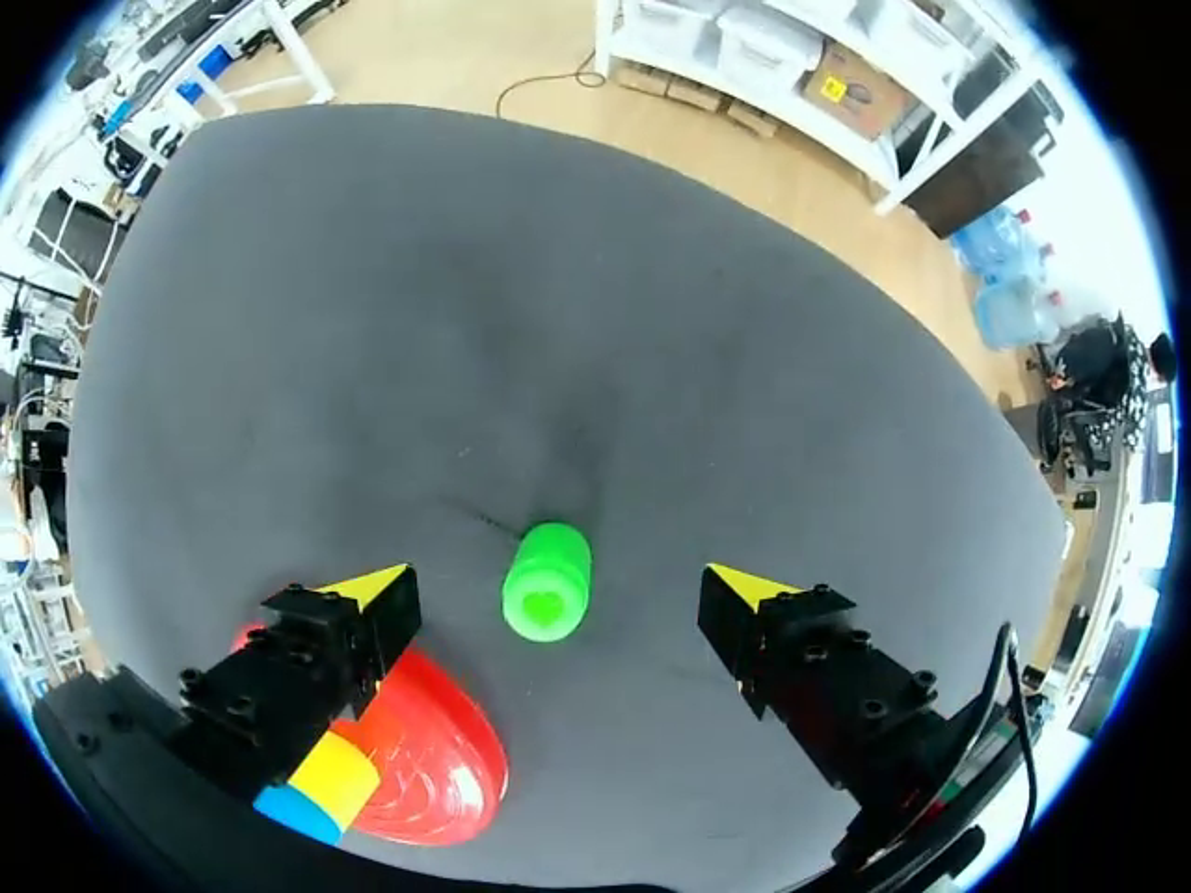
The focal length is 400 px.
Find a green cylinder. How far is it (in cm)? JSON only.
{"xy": [546, 581], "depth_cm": 10.0}
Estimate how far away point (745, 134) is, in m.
0.89
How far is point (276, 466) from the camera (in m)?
0.15
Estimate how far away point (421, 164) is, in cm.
15.9
